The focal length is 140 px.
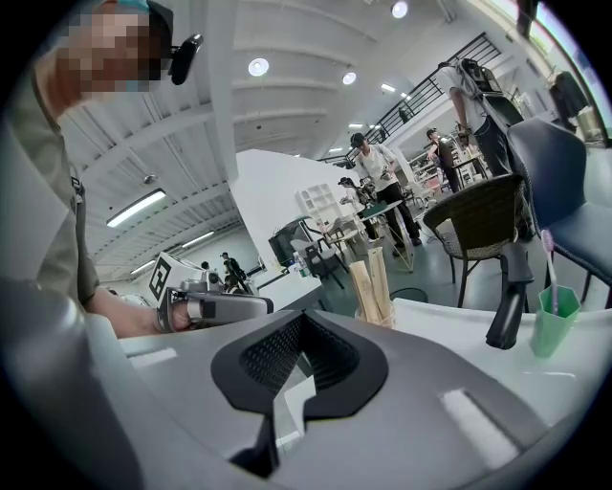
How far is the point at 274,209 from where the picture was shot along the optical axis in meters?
3.045

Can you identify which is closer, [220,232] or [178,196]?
[178,196]

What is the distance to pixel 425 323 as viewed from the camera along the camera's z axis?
245 mm

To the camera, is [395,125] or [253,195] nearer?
[253,195]

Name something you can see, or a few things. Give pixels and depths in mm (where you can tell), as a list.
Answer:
- packs (381, 282): 304 mm
- green cup (553, 321)

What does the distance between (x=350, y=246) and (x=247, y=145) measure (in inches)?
224.68

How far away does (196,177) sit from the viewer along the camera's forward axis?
2081 mm

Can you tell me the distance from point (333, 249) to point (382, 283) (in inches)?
62.25

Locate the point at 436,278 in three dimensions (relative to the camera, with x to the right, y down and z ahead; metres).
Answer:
(1.018, 0.302, 0.897)

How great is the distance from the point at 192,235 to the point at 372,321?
5049mm

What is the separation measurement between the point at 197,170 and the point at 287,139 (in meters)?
5.092

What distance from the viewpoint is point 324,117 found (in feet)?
17.051

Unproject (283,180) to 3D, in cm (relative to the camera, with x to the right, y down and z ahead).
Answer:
(-57.4, -146.4, 334.5)

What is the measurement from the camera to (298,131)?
5555mm

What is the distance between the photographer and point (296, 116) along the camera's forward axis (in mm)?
4708

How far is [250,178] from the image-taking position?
118.94 inches

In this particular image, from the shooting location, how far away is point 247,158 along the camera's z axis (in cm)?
313.9

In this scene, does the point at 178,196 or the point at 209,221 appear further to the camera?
the point at 209,221
